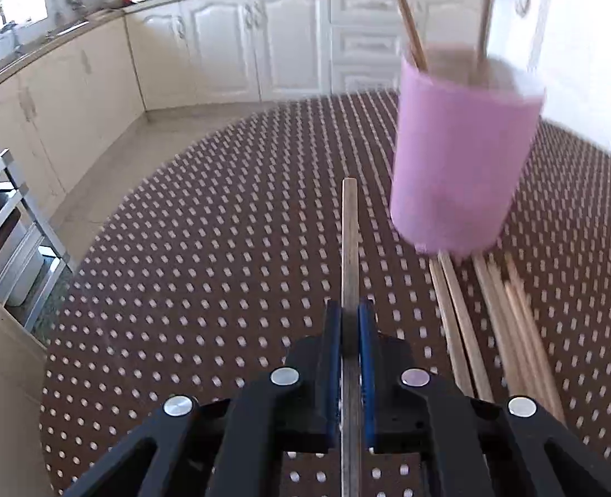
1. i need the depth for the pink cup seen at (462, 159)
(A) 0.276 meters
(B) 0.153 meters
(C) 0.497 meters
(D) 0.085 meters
B
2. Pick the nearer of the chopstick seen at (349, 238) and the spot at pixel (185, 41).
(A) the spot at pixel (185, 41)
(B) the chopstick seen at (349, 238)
B
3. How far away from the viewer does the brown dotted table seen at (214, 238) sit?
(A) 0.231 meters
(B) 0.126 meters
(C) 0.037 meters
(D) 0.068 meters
A
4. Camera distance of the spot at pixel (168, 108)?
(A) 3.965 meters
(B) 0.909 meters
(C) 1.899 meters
C
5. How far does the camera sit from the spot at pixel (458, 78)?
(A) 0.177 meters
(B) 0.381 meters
A
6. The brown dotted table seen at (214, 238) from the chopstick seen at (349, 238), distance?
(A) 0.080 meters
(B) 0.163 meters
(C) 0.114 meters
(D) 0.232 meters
C
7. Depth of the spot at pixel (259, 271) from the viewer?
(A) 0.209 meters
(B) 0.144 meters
A
